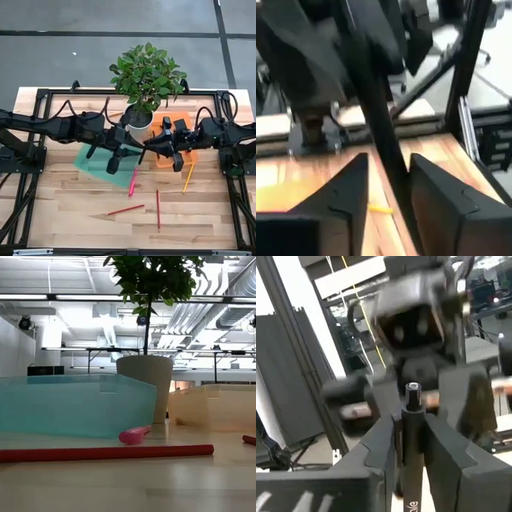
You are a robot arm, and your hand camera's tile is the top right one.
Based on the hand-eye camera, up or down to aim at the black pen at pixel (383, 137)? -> up
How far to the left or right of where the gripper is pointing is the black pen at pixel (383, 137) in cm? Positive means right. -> -0.5
